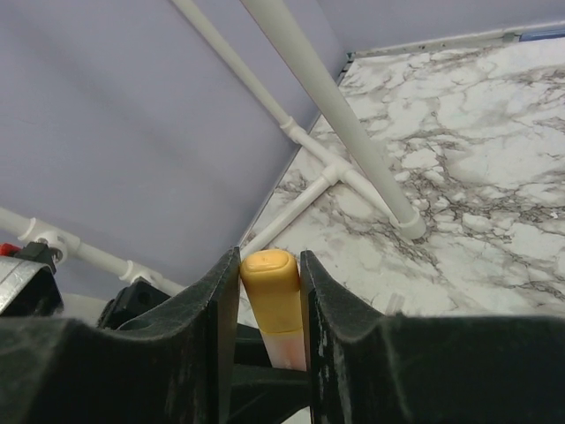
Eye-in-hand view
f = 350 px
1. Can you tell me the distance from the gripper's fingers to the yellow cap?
1.4cm
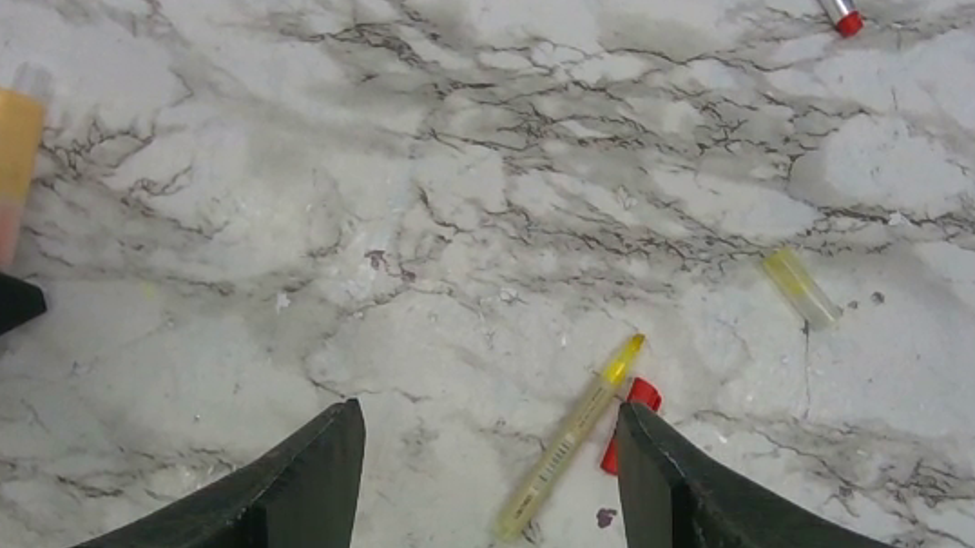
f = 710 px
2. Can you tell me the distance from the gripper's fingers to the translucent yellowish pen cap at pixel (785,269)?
20.9cm
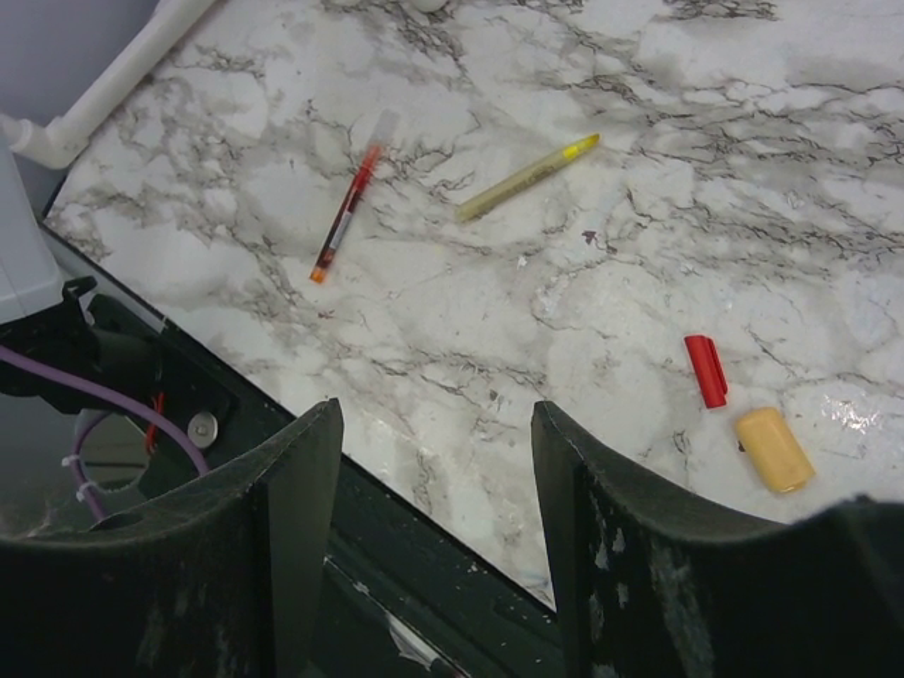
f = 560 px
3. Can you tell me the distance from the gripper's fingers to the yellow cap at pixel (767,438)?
21.5cm
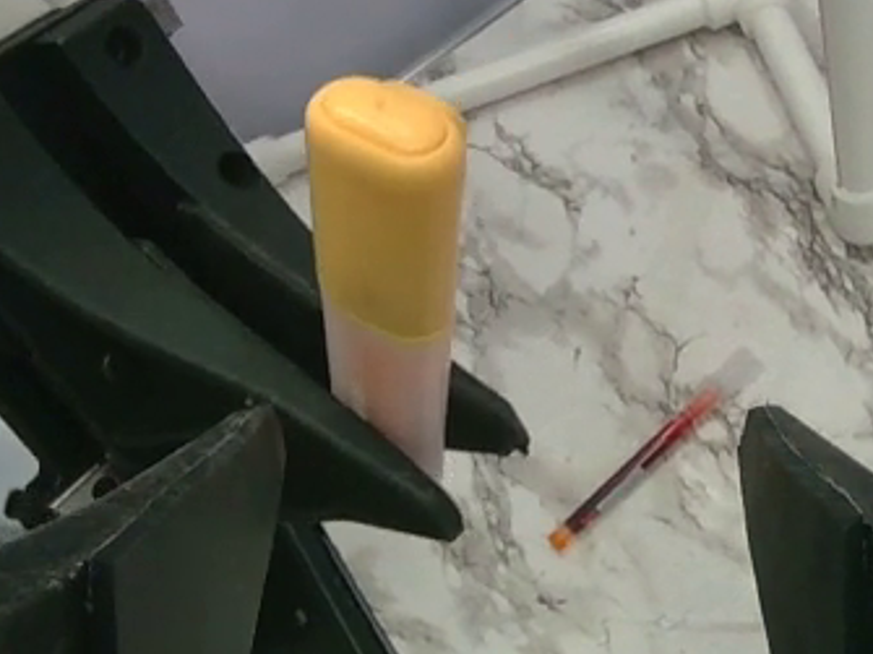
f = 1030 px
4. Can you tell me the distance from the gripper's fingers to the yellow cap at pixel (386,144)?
4.5cm
